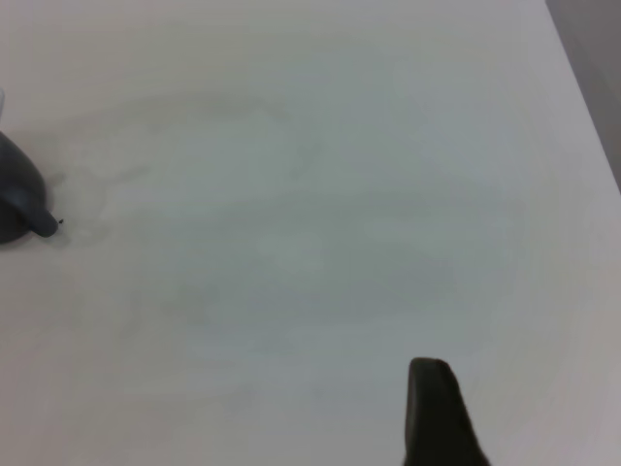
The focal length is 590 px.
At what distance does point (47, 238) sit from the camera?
54.3 cm

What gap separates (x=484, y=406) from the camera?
46.2cm

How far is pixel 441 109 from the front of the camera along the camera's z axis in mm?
609

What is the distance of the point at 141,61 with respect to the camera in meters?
0.647

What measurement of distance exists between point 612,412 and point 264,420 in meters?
0.269

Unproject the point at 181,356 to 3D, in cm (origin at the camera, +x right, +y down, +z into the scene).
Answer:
(-10.1, 9.7, 48.5)

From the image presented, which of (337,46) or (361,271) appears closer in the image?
(361,271)

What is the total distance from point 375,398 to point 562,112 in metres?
0.355

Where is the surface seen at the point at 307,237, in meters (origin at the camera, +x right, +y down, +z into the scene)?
(0.002, -0.001, 0.538)

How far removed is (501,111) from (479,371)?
27.7 centimetres

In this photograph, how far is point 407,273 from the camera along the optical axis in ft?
1.702

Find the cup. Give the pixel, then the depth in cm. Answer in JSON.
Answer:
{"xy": [18, 193], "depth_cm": 53.1}

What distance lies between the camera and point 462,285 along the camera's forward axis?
51.2cm

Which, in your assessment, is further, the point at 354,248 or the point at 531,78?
the point at 531,78

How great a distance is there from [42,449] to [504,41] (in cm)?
59.8

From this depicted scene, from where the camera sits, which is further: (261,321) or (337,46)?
(337,46)

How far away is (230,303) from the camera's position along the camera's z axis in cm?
50.7

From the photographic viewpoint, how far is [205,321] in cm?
49.9
